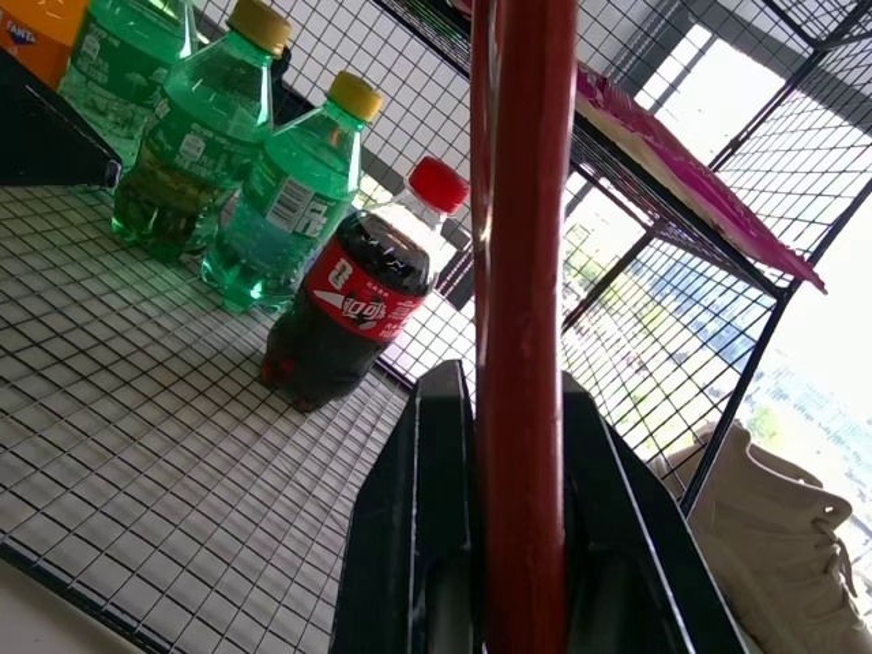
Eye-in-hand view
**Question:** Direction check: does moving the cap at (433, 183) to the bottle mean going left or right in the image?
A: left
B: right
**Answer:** A

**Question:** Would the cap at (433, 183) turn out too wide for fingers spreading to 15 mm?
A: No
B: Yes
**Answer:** B

